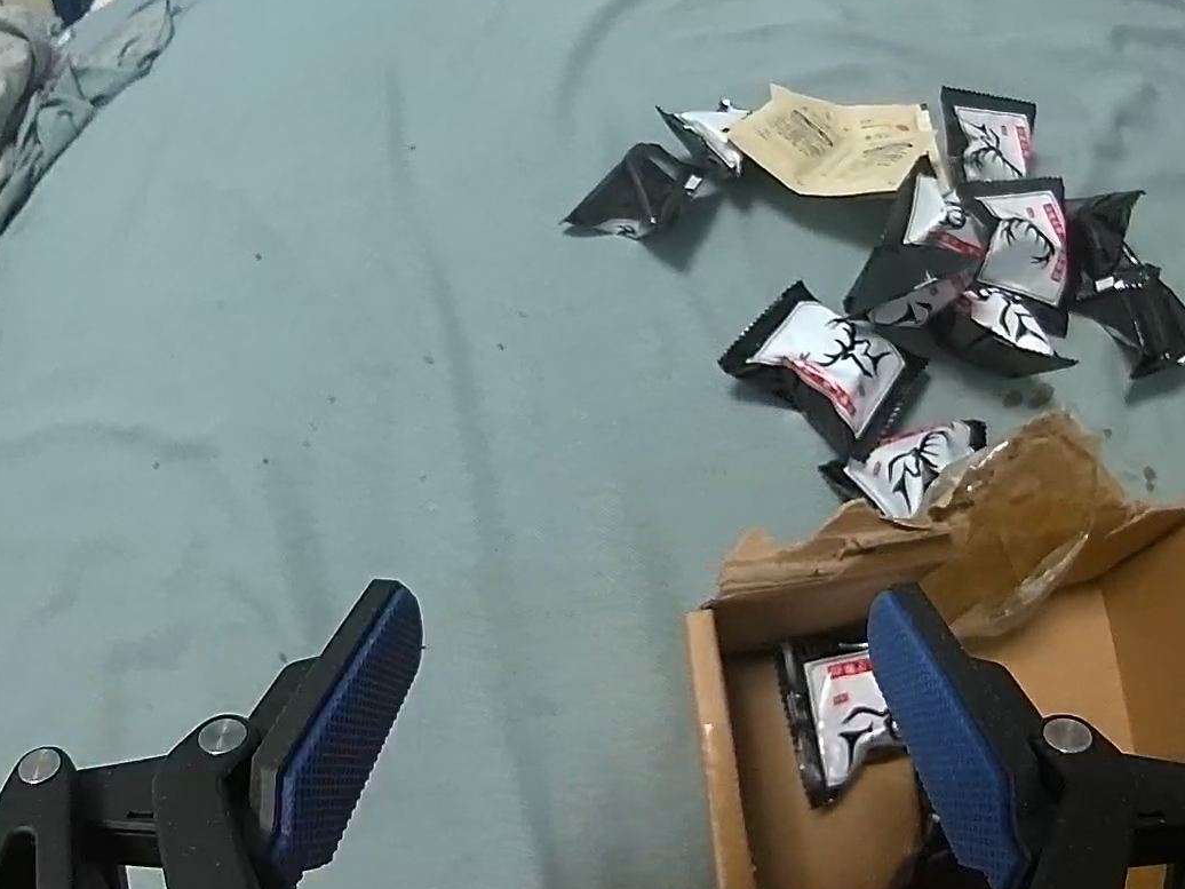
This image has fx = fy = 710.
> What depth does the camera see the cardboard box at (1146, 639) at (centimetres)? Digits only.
20
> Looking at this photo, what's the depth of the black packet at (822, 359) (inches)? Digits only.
10
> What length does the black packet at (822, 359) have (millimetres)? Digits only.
68
